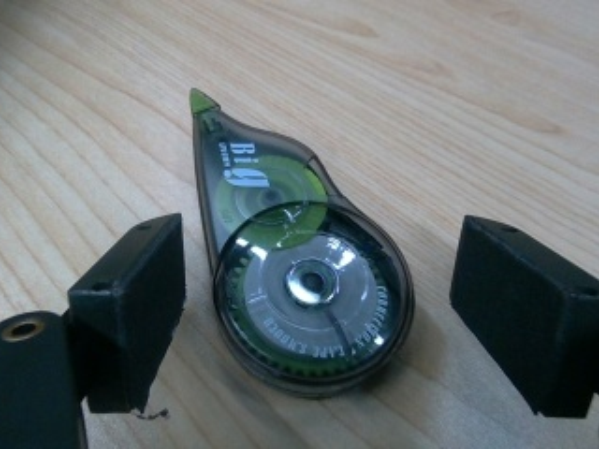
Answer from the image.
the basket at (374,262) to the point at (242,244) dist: not in view
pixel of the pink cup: no pink cup in view
